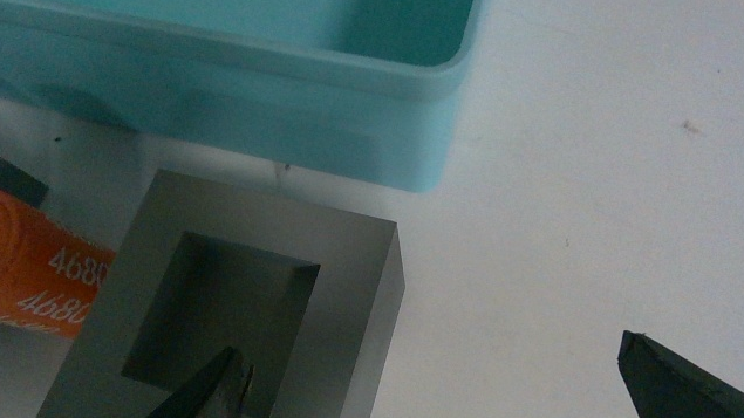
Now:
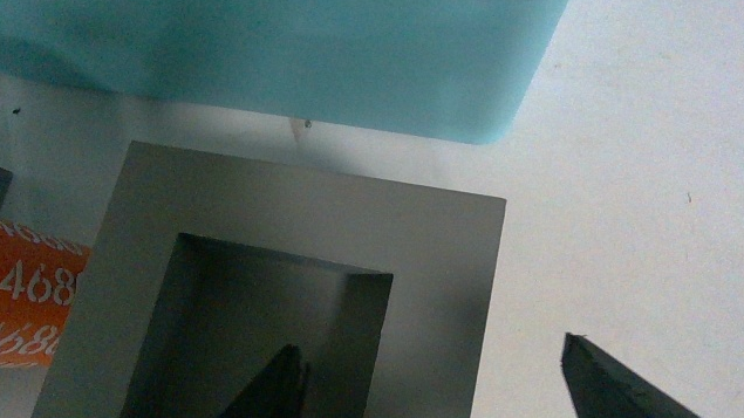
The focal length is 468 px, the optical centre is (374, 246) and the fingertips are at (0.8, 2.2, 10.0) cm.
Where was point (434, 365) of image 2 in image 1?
[338, 325]
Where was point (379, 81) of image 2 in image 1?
[334, 143]
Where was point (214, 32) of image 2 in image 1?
[216, 100]
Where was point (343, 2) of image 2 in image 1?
[304, 92]
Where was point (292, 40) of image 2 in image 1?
[272, 111]
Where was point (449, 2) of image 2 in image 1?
[369, 100]
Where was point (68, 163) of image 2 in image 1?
[96, 182]
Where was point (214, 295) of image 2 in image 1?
[204, 273]
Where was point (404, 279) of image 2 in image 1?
[326, 269]
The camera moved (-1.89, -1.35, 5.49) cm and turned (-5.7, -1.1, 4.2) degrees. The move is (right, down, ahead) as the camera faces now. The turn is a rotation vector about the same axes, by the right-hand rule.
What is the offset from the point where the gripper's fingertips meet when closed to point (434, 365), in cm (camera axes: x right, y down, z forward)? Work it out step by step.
Match in image 1: (338, 325)
Lens distortion: small
Without the rotation = (338, 325) rotated by (5.7, 1.1, -4.2) degrees = (352, 280)
Shift in y = 280 - 365 = -85 px
Pixels from centre = 280 - 246 = 34 px
Depth = (focal length * move down - pixels from centre * move ahead) / shift = (468 * (-1.35) - 34 * 5.49) / (-85) = (-631.8 - 186.66) / (-85) = -818.46 / (-85) = 9.6 cm
Right of the camera = (x - centre x) * depth / focal length = (434 - 374) * 9.6 / 468 = 1.2 cm
Down from the camera = (y - centre y) * depth / focal length = (365 - 246) * 9.6 / 468 = 2.4 cm
From the fingertips = (right, down, depth) - fingertips = (1.2, 2.4, 9.6) - (0.8, 2.2, 10.0) = (0.4, 0.2, -0.4) cm
Between the fingers? yes
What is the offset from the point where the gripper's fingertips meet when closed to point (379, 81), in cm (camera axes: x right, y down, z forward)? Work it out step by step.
Match in image 1: (334, 143)
Lens distortion: small
Without the rotation = (334, 143) rotated by (5.7, 1.1, -4.2) degrees = (333, 96)
Shift in x = 333 - 379 = -46 px
Pixels from centre = 333 - 374 = -41 px
Depth = (focal length * move right - pixels from centre * move ahead) / shift = (468 * (-1.89) - (-41) * 5.49) / (-46) = (-884.52 - (-225.09)) / (-46) = -659.43 / (-46) = 14.3 cm
Right of the camera = (x - centre x) * depth / focal length = (379 - 374) * 14.3 / 468 = 0.2 cm
Down from the camera = (y - centre y) * depth / focal length = (81 - 246) * 14.3 / 468 = -5.0 cm
From the fingertips = (right, down, depth) - fingertips = (0.2, -5.0, 14.3) - (0.8, 2.2, 10.0) = (-0.6, -7.2, 4.3) cm
Between the fingers? no
